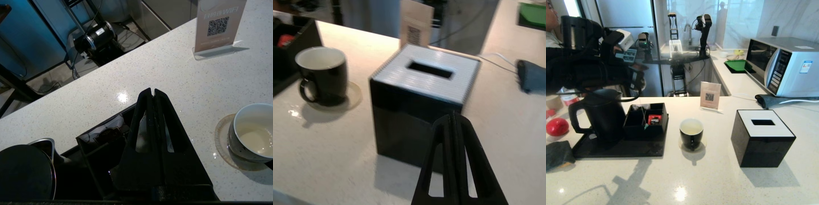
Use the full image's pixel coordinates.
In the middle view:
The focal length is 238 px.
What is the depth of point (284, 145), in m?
0.40
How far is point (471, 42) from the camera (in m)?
1.73
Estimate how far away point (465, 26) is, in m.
1.66
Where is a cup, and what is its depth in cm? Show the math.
Position in the image: (323, 74)
Edge pixels: (319, 46), (324, 105)
Apparent size = sqrt((324 - 319)^2 + (105 - 46)^2) = 59 px
Physical size: about 11.7 cm
Depth = focal length * physical size / apparent size = 238 * 11.7 / 59 = 47.2 cm
